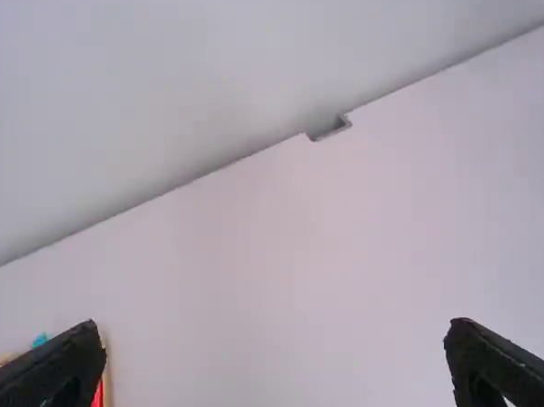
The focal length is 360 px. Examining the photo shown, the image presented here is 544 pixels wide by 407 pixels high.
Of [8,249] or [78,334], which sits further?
[8,249]

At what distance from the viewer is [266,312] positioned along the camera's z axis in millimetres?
370

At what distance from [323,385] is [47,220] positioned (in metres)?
0.433

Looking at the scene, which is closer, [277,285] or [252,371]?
[252,371]

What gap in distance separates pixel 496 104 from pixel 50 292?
0.641 m

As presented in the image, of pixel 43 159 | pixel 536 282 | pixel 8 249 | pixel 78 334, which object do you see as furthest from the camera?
pixel 8 249

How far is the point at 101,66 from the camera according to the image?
0.396m

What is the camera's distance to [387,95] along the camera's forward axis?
54.5 centimetres

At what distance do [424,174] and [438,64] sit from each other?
243 millimetres

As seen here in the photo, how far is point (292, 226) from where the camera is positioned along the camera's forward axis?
0.431 meters

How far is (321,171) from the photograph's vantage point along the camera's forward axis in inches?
18.76

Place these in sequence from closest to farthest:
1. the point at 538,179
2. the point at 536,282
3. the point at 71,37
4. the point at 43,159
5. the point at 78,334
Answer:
the point at 78,334
the point at 536,282
the point at 71,37
the point at 538,179
the point at 43,159

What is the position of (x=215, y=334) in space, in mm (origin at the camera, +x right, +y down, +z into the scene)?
(-59, 137, 367)

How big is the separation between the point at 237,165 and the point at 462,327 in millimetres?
451

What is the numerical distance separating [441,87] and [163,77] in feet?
1.305

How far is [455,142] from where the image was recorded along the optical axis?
0.459 metres

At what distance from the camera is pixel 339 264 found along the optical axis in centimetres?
38.6

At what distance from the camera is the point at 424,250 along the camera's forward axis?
375 millimetres

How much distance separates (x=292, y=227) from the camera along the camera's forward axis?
0.430 m

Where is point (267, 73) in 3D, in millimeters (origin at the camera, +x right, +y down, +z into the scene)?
(-5, -174, 475)

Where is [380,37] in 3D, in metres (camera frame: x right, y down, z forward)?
(0.153, -0.234, 0.502)

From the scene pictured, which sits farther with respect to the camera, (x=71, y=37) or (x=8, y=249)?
(x=8, y=249)

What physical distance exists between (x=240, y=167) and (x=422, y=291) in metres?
0.291
